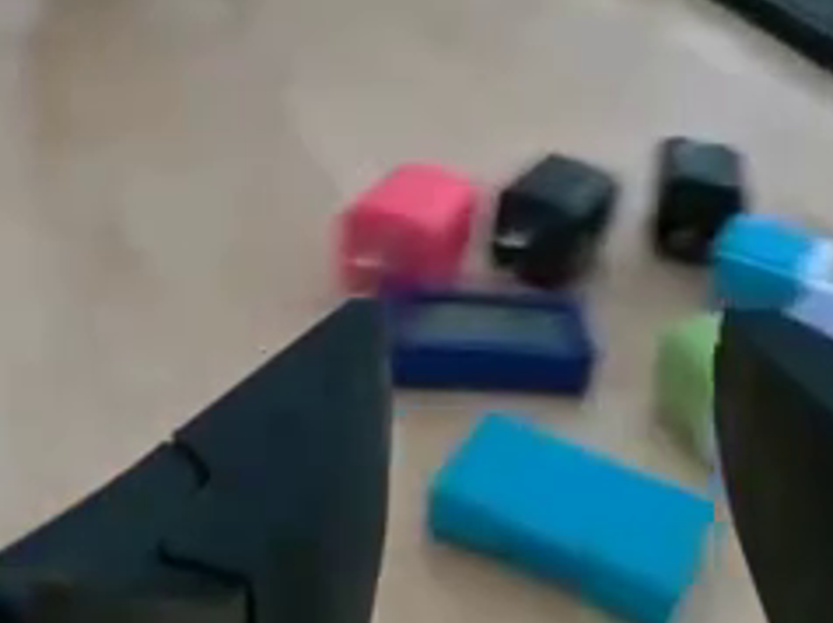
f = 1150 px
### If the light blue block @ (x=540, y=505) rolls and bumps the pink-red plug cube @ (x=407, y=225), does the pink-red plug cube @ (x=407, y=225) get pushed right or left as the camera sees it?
left

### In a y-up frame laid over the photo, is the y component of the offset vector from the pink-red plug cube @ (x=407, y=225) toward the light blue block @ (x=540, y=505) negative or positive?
negative

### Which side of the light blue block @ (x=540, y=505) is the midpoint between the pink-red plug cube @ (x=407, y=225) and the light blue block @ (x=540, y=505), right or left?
left

